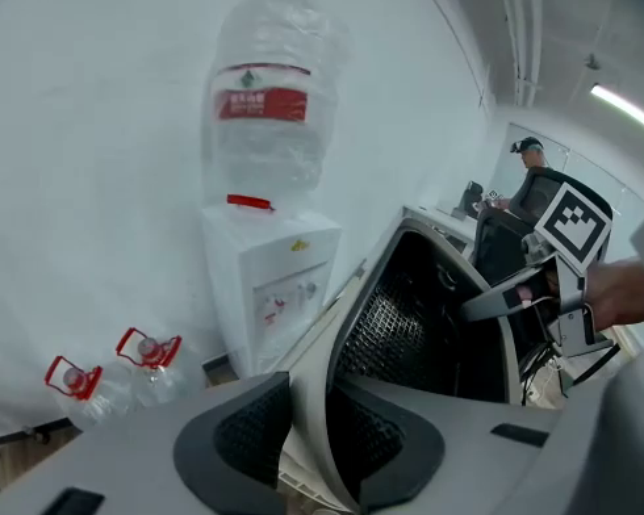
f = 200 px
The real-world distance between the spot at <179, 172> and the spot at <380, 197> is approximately 1083 millimeters.
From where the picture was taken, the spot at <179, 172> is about 435 millimeters away.
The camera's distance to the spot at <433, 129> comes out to 1298 millimeters.
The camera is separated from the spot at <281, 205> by 444 millimeters.
